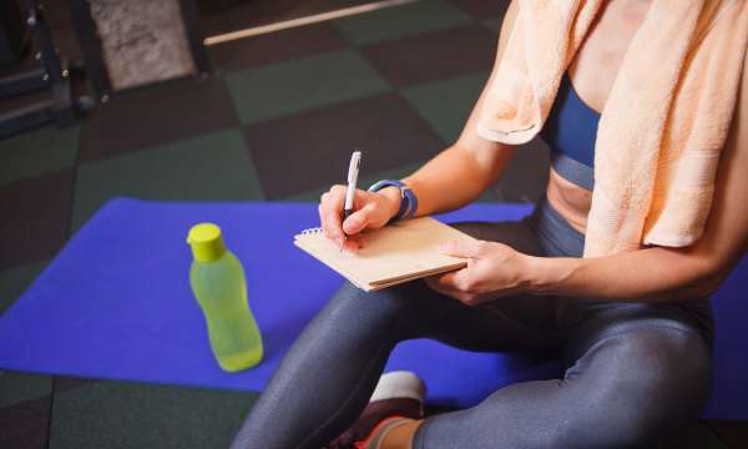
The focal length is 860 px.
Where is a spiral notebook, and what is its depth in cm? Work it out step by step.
Position in the image: (388, 253)
Opposite edges: (296, 245), (471, 238)
Size in pixels = sqrt((471 - 296)^2 + (245 - 238)^2) = 175 px
Actual size: about 18.7 cm
Depth = focal length * actual size / size in pixels = 860 * 18.7 / 175 = 91.9 cm
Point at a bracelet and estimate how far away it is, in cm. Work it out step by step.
Position in the image: (404, 197)
Opposite edges: (382, 180), (414, 216)
Size in pixels = sqrt((414 - 382)^2 + (216 - 180)^2) = 48 px
Actual size: about 5.6 cm
Depth = focal length * actual size / size in pixels = 860 * 5.6 / 48 = 100.3 cm
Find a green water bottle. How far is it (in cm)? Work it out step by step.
Position in the image: (223, 299)
Opposite edges: (201, 223), (243, 368)
Size in pixels = sqrt((243 - 201)^2 + (368 - 223)^2) = 151 px
Actual size: about 21.1 cm
Depth = focal length * actual size / size in pixels = 860 * 21.1 / 151 = 120.2 cm
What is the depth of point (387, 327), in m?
0.951
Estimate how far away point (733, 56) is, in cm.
83.2
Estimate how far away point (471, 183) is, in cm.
105.6
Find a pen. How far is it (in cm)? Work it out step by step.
Position in the image: (352, 182)
Opposite edges: (344, 218), (357, 151)
Size in pixels = sqrt((357 - 344)^2 + (218 - 151)^2) = 68 px
Actual size: about 7.4 cm
Depth = focal length * actual size / size in pixels = 860 * 7.4 / 68 = 93.6 cm
